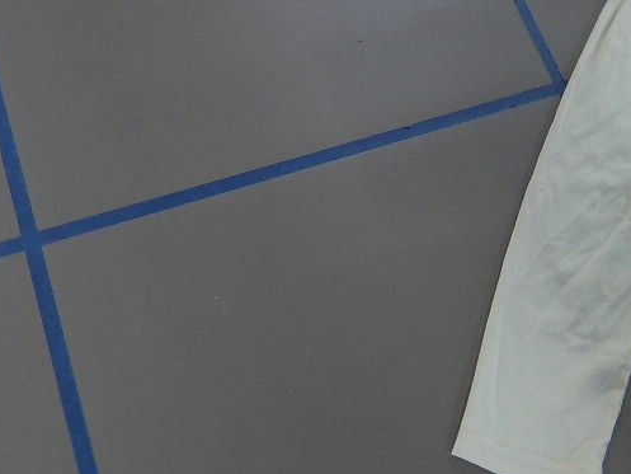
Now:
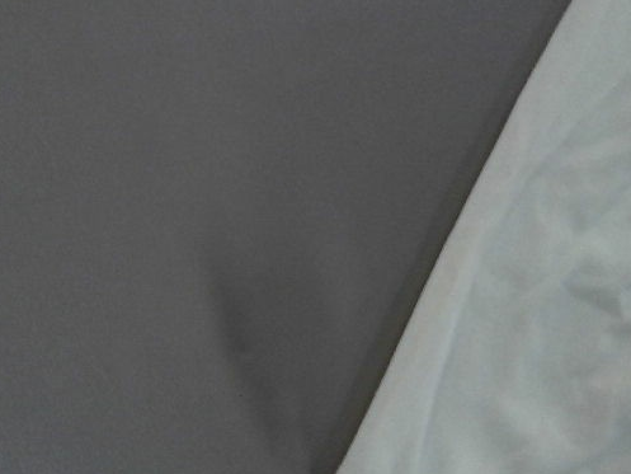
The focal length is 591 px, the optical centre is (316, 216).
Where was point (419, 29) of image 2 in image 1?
[460, 240]
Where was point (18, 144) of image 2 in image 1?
[328, 301]
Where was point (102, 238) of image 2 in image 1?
[360, 331]
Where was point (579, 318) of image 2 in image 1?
[551, 345]
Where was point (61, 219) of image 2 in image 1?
[346, 326]
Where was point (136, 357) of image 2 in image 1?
[378, 376]
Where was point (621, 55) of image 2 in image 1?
[541, 238]
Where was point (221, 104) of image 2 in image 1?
[394, 278]
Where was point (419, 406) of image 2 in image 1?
[491, 387]
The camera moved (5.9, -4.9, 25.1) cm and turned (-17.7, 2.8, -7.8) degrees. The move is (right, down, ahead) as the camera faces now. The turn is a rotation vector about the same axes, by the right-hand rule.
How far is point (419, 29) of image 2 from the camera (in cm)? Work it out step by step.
In image 1: (460, 240)
Lens distortion: small
Corrected for the turn = (460, 240) rotated by (17.7, -2.8, 7.8) degrees = (442, 73)
Disparity in y = 73 - 29 = 44 px
Pixels from centre = 73 - 216 = -143 px
Depth = (focal length · move down - pixels from centre · move ahead) / disparity = (591 · (-4.9) - (-143) · 25.1) / 44 = (-2895.9 - (-3589.3)) / 44 = 693.4 / 44 = 15.8 cm
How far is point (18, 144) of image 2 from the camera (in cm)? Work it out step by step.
In image 1: (328, 301)
Lens distortion: small
Corrected for the turn = (328, 301) rotated by (17.7, -2.8, 7.8) degrees = (300, 116)
Disparity in x = 300 - 18 = 282 px
Pixels from centre = 300 - 316 = -16 px
Depth = (focal length · move right - pixels from centre · move ahead) / disparity = (591 · 5.9 - (-16) · 25.1) / 282 = (3486.9 - (-401.6)) / 282 = 3888.5 / 282 = 13.8 cm
